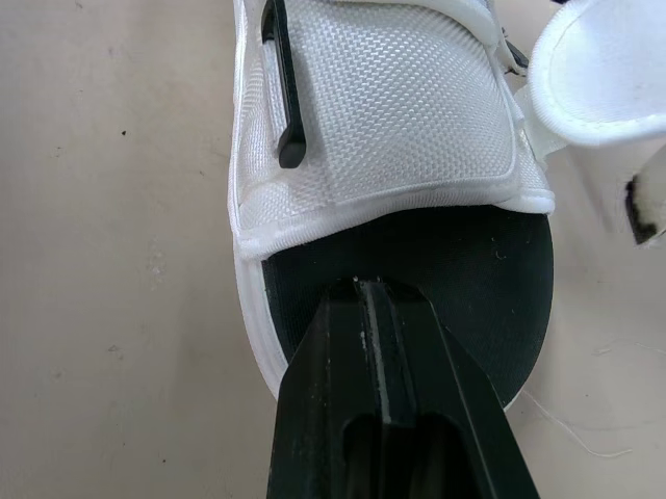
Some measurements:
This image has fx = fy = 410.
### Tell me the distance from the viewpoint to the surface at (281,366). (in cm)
About 8.9 cm.

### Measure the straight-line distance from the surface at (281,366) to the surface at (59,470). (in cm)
Straight line: 4.4 cm.

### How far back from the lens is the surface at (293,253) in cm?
Roughly 9.6 cm.

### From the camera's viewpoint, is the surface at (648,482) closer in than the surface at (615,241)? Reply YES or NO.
YES

